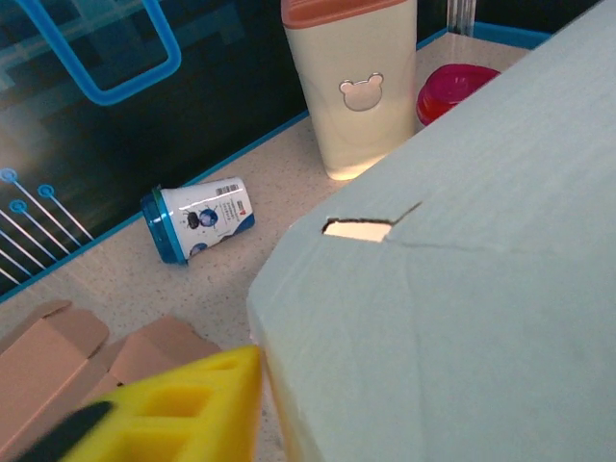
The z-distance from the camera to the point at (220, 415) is 6.1 cm.
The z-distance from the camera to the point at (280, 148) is 57.5 cm.
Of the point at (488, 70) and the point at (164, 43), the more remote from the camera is the point at (164, 43).
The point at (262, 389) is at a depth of 7.9 cm.
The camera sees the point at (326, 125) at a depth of 42.9 cm.
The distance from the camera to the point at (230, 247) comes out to 45.9 cm.
